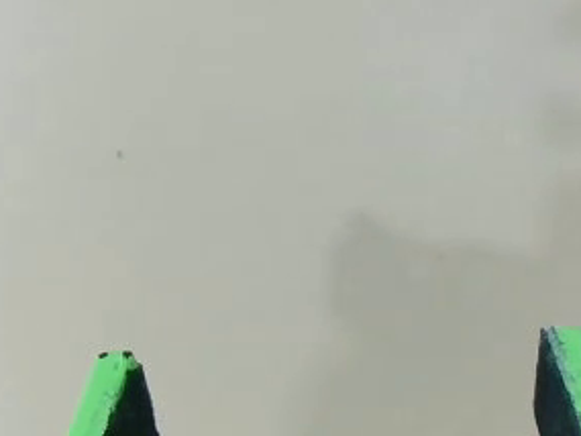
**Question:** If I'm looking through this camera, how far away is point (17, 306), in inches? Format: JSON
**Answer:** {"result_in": 13}

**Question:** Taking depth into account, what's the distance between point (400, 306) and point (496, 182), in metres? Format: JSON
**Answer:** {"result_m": 0.06}

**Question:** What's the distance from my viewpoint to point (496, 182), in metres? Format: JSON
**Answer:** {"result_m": 0.24}

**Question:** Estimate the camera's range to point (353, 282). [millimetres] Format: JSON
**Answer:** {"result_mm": 265}

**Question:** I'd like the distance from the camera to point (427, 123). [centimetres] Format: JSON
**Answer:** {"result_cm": 24}

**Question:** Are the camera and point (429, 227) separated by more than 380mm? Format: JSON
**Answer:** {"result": false}

